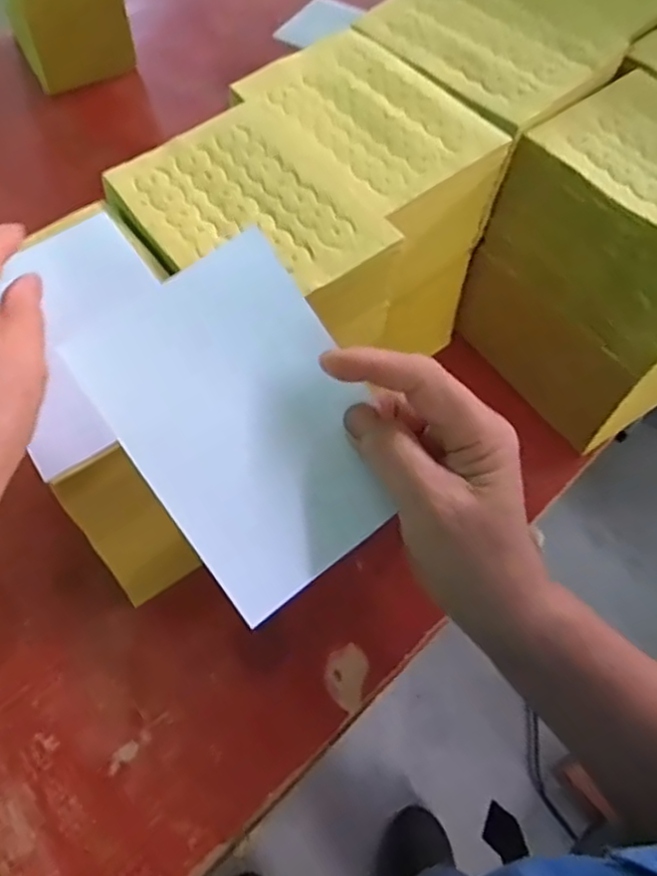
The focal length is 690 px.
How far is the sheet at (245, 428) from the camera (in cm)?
31.4
